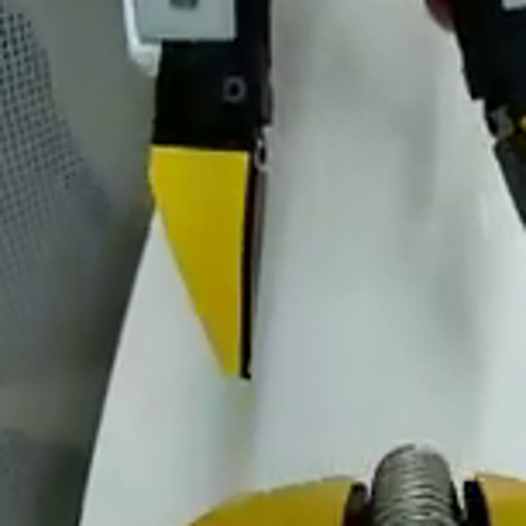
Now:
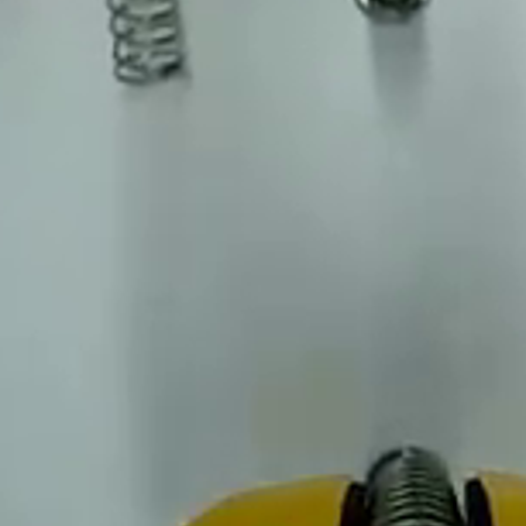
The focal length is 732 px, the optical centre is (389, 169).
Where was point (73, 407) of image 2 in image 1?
out of view
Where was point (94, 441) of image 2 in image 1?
out of view
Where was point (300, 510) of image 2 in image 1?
on the gripper
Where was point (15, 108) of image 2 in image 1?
out of view
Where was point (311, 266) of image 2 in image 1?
out of view
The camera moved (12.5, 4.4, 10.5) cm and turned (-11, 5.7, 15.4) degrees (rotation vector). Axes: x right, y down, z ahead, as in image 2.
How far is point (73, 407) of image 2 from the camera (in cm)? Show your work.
Same point in image 1: out of view, so can't triangulate
Depth by eye ≈ 13.3 cm
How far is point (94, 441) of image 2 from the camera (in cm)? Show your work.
Same point in image 1: out of view, so can't triangulate
Depth by eye ≈ 13.1 cm
